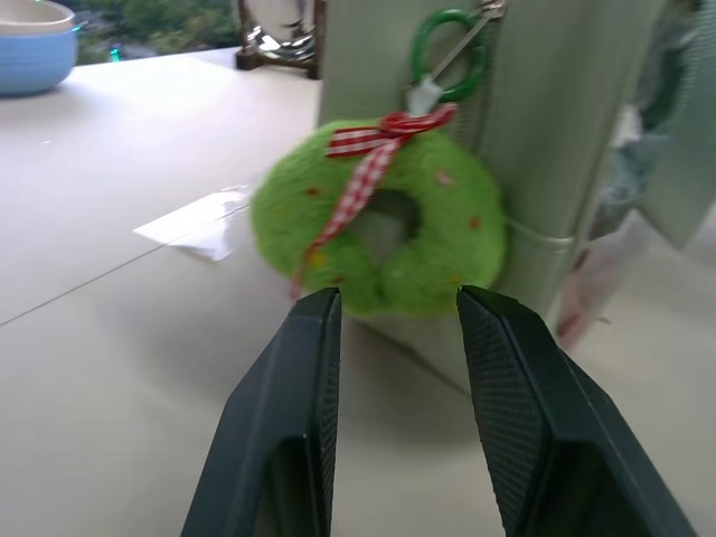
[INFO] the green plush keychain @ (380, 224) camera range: 12.9 cm.
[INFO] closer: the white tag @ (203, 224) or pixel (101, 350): Pixel (101, 350).
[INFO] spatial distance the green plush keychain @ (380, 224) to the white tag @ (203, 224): 14.8 cm.
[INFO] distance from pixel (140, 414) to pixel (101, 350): 3.7 cm.
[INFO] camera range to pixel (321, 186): 12.5 cm.
